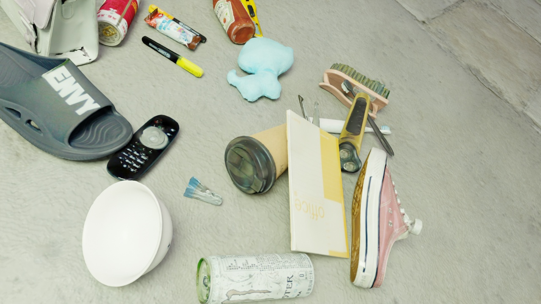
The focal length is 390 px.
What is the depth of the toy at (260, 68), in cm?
75.6
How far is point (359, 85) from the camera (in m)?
0.791
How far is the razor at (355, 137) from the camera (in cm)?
72.1
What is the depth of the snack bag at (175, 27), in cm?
72.8
